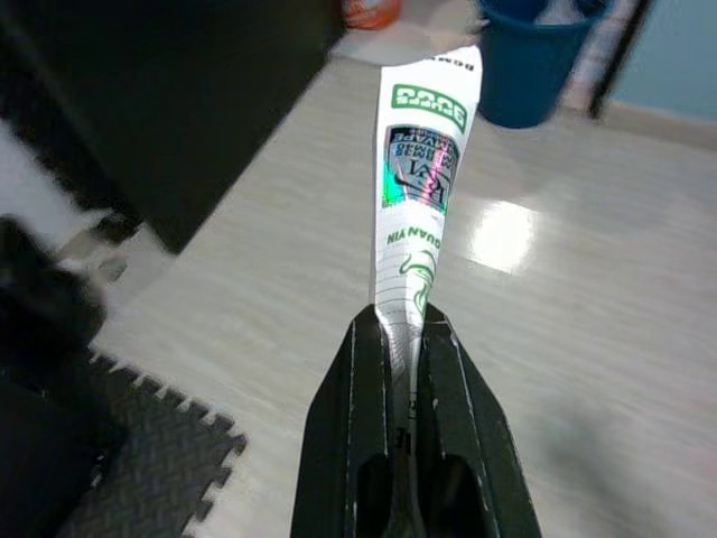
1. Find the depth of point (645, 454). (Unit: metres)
~0.794 m.
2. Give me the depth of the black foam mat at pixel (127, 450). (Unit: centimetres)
~80.6 cm.
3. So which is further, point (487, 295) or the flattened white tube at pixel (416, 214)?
Point (487, 295).
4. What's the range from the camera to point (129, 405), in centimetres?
~84.5 cm.
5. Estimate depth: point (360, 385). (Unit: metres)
~0.077 m.
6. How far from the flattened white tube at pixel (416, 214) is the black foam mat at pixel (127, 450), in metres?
~0.885 m.
